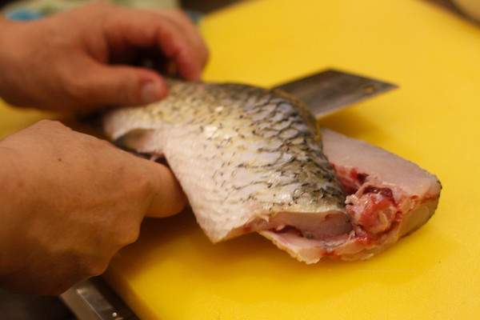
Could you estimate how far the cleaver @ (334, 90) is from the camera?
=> 65.3cm
